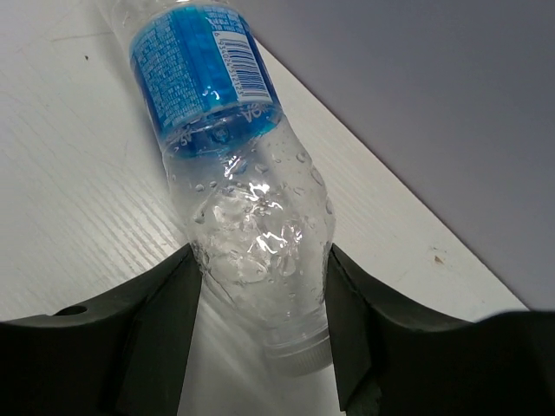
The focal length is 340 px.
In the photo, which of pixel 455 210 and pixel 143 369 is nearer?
pixel 143 369

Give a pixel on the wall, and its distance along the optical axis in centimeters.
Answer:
[416,104], 17.0 centimeters

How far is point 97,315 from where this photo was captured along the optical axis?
0.070 metres

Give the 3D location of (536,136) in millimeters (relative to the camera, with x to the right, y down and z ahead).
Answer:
(109, -32, 142)

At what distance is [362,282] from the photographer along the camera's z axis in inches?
3.87

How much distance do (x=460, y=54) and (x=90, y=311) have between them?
16.2 centimetres

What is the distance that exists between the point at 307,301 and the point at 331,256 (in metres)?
0.019

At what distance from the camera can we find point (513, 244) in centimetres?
18.5

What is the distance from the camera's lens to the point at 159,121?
0.422 feet

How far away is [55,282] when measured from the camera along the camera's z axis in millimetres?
149

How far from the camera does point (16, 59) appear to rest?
0.575ft

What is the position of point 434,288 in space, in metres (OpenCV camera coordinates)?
(0.091, 0.043, 0.195)

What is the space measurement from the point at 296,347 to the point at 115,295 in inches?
2.84

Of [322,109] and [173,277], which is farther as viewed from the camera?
[322,109]

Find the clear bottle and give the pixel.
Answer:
[235, 173]

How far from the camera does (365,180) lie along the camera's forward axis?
0.205 metres

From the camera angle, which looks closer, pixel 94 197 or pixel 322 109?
pixel 94 197

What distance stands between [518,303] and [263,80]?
0.660 ft

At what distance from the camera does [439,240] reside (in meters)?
0.206
